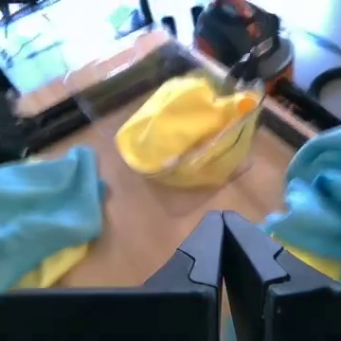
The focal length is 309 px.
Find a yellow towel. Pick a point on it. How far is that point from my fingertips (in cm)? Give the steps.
Where the fingertips would meet: pixel (225, 223), depth ≈ 10.9 cm
Yellow towel: pixel (185, 128), depth ≈ 39.9 cm
Forward = object depth − fingertip depth = 39.9 − 10.9 = 29.0 cm
Right of the fingertips ≈ -2.4 cm
Down from the fingertips ≈ -7.4 cm
Distance = √(forward² + right² + down²) = √(29.0² + (-2.4)² + (-7.4)²) = 30.0 cm
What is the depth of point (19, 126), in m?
0.50
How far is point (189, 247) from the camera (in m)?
0.08
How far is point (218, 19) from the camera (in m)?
1.21
